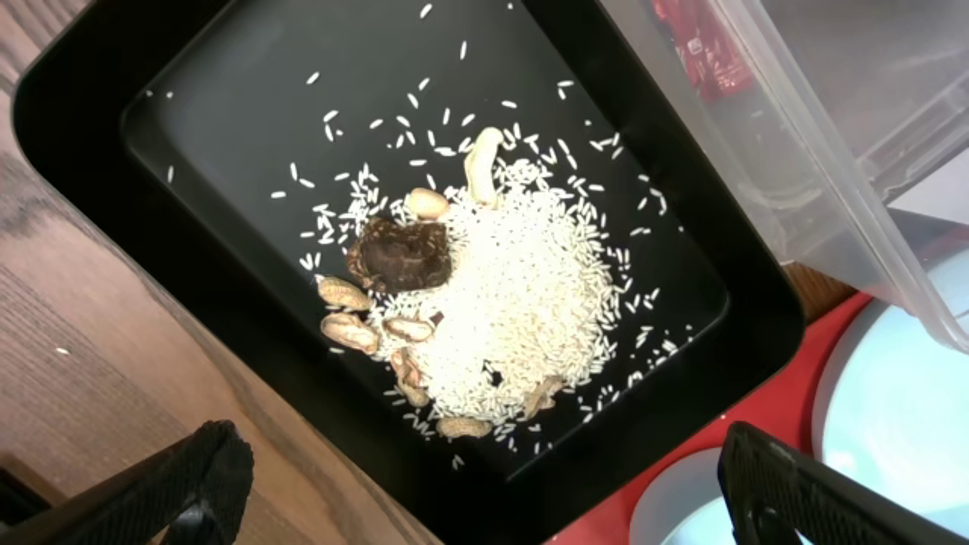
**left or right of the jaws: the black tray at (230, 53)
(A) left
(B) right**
A

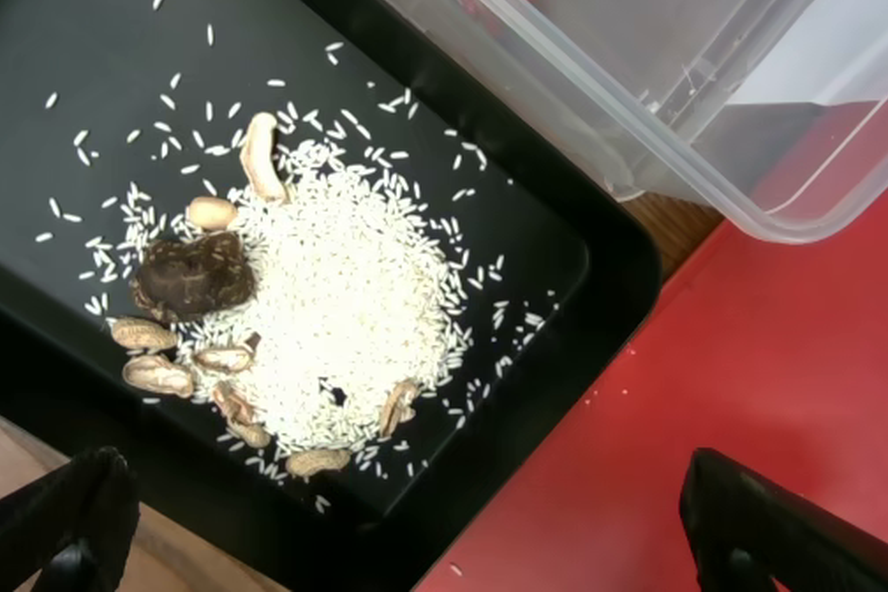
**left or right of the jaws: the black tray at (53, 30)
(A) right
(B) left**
B

